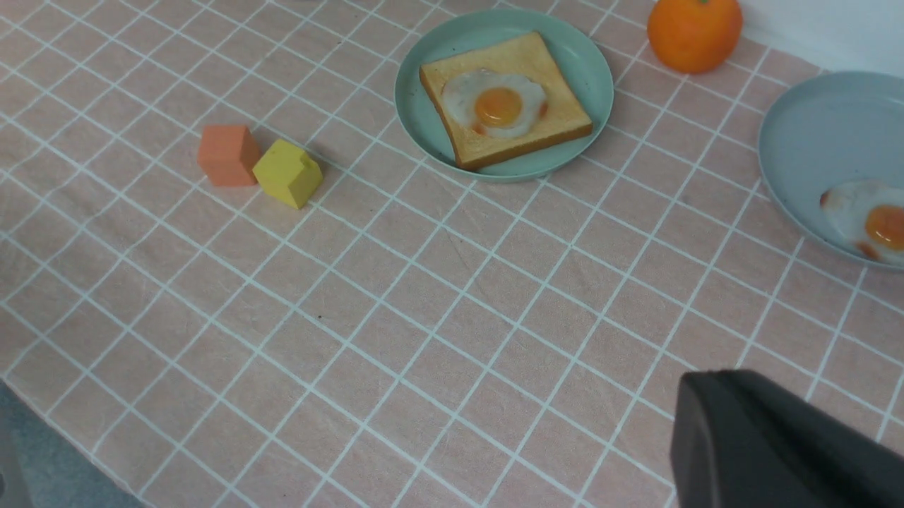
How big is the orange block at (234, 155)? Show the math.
True span ≈ 4.8 cm
Edge pixels: (198, 155), (260, 155)
Apparent span = 260 - 198 = 62 px
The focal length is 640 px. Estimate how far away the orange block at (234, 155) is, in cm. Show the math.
Distance from the camera = focal length · true span / apparent span = 640 · 4.8 / 62 = 49.5 cm
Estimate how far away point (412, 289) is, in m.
0.489
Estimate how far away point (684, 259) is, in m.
0.491
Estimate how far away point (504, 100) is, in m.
0.536
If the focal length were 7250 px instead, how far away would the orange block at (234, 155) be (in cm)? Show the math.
Distance from the camera = focal length · true span / apparent span = 7250 · 4.8 / 62 = 561.3 cm
